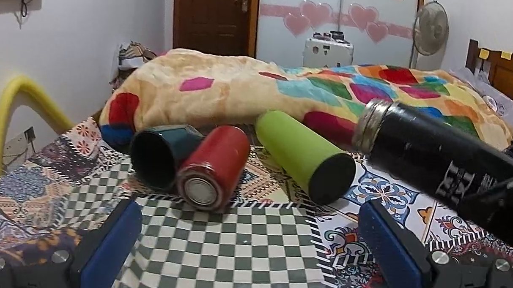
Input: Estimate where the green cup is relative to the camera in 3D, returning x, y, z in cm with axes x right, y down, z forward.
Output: (7.4, 4.3, 26.1)
